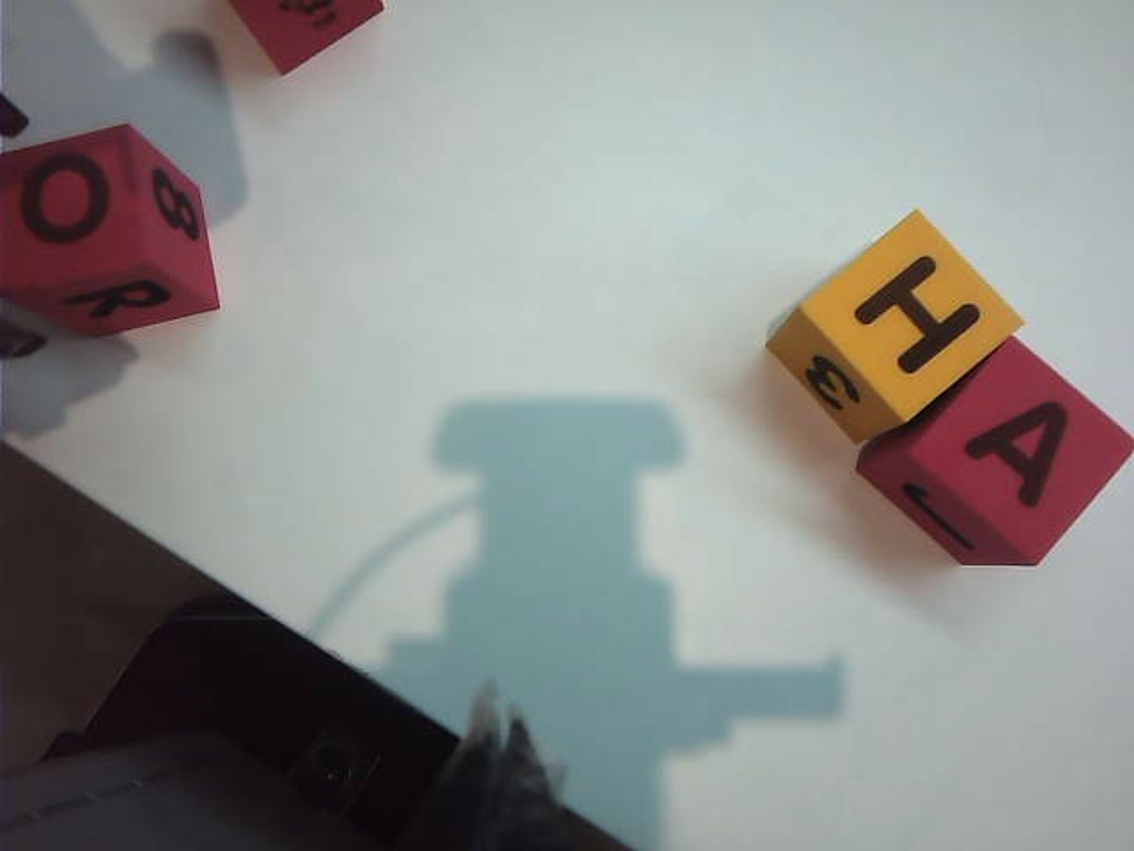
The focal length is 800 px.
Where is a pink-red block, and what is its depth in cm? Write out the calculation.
Pixel: (103, 238)
Endpoints: (82, 135), (115, 330)
Apparent size = sqrt((115 - 82)**2 + (330 - 135)**2) = 198 px
Real size ~ 6.9 cm
Depth = focal length * real size / apparent size = 800 * 6.9 / 198 = 27.9 cm
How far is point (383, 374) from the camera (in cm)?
30.5
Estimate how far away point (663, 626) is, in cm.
28.9
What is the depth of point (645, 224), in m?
0.313
